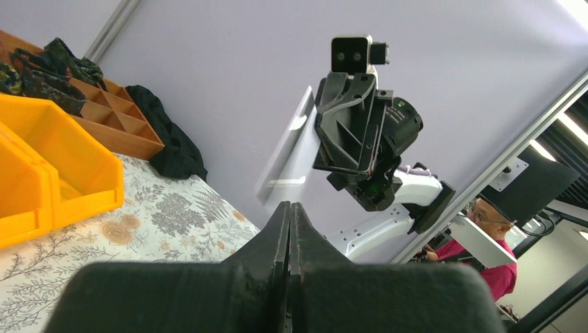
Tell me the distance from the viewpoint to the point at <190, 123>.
roughly 0.856 m
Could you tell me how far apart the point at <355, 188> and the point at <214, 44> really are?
roughly 0.627 m
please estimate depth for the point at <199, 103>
roughly 0.847 m
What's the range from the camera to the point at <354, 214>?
roughly 0.871 m
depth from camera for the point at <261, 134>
roughly 0.849 m
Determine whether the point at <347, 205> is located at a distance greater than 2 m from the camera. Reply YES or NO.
NO
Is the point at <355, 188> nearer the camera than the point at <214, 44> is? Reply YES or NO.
YES
